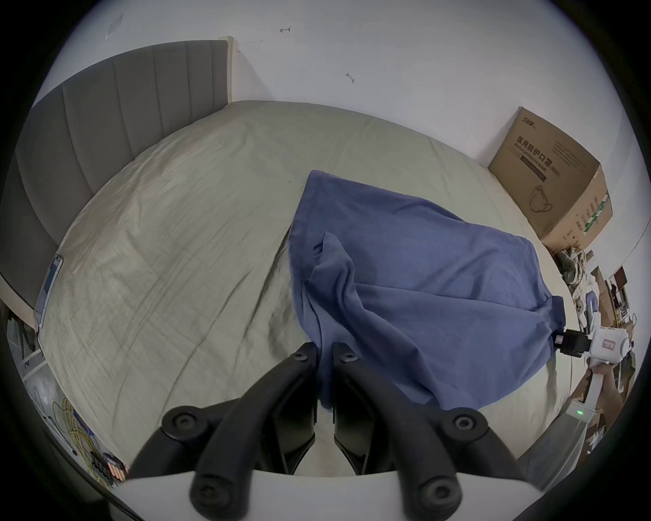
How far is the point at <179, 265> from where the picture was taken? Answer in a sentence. The camera is 7.1 in from the point at <179, 265>.
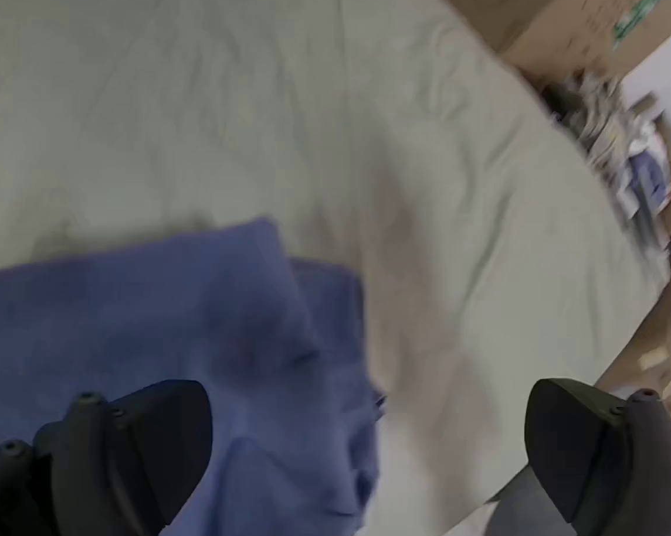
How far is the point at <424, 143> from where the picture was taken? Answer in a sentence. The camera is 12.3 in from the point at <424, 143>.
